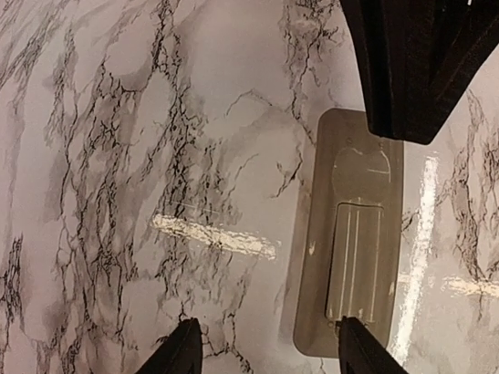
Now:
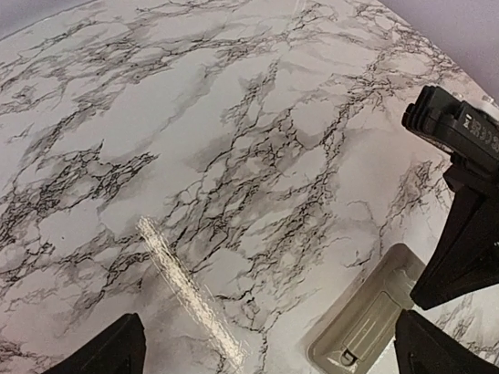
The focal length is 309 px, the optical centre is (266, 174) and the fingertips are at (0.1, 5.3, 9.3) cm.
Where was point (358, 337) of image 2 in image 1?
[347, 287]
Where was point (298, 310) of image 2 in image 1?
[252, 296]
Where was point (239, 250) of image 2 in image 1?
[140, 274]
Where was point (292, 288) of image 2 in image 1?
[225, 276]
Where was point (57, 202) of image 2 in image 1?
out of view
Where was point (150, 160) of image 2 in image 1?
[20, 244]
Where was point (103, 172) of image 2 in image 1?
[2, 290]
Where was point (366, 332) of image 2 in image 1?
[352, 275]
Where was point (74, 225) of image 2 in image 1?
[20, 357]
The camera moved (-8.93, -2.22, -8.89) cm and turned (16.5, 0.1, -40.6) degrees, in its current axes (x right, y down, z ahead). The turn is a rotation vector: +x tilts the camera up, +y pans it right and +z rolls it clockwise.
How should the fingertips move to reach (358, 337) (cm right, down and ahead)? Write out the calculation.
In image 1: (347, 287)
Lens distortion: too large to triangulate
Depth ≈ 19.9 cm
Right of the camera ≈ 6.8 cm
Down from the camera ≈ 12.0 cm
Offset = (right, down, depth) − fingertips = (6.8, 12.0, 19.9) − (0.1, 5.3, 9.3) = (6.7, 6.7, 10.6) cm
Would the fingertips close on that exact spot? no
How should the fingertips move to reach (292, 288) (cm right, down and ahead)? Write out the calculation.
In image 1: (225, 276)
Lens distortion: small
With the camera's turn undone = (225, 276) rotated by (-16.5, -0.1, 40.6) degrees = (123, 318)
Disparity in x = 123 − 292 = -169 px
Pixels from centre = 123 − 266 = -143 px
Depth = (focal length × move right − pixels from centre × move ahead) / disparity = (309 × (-8.93) − (-143) × (-8.89)) / (-169) = (-2759.37 − 1271.27) / (-169) = -4030.64 / (-169) = 23.8 cm
Right of the camera ≈ 2.1 cm
Down from the camera ≈ 9.3 cm
Offset = (right, down, depth) − fingertips = (2.1, 9.3, 23.8) − (0.1, 5.3, 9.3) = (2.0, 4.0, 14.5) cm
Would the fingertips close on that exact spot? no
